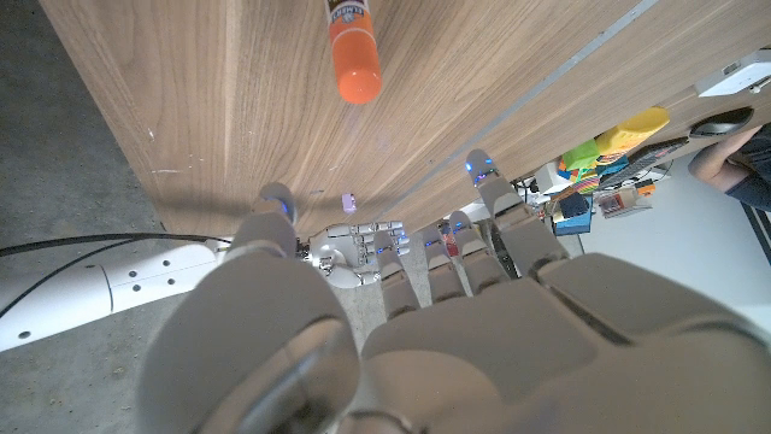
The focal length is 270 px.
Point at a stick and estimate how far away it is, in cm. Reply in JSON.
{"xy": [349, 48], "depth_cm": 14.8}
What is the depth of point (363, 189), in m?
0.558
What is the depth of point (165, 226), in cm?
55.0
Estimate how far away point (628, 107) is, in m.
0.438
